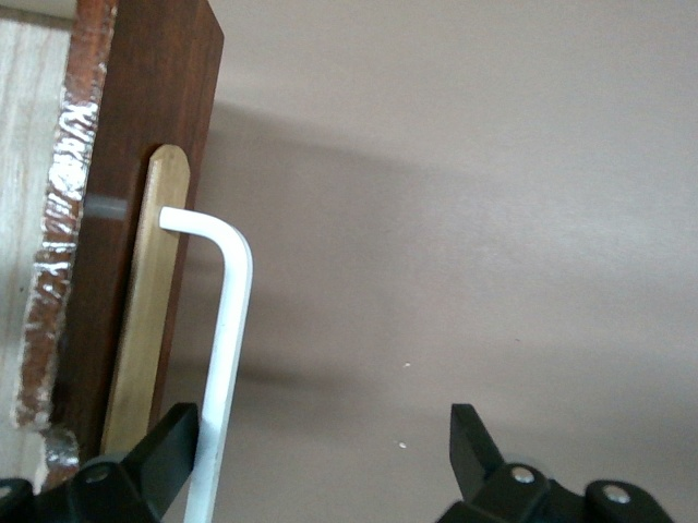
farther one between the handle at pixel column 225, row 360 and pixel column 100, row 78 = the handle at pixel column 225, row 360
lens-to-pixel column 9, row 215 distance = 19 cm
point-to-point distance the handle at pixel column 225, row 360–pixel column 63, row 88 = 9 cm
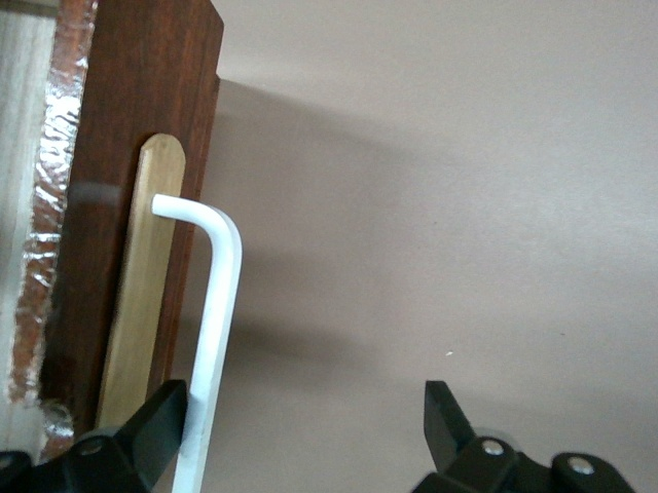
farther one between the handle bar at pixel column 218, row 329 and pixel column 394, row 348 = pixel column 394, row 348
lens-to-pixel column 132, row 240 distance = 14 cm
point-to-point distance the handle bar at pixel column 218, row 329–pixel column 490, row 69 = 25 cm
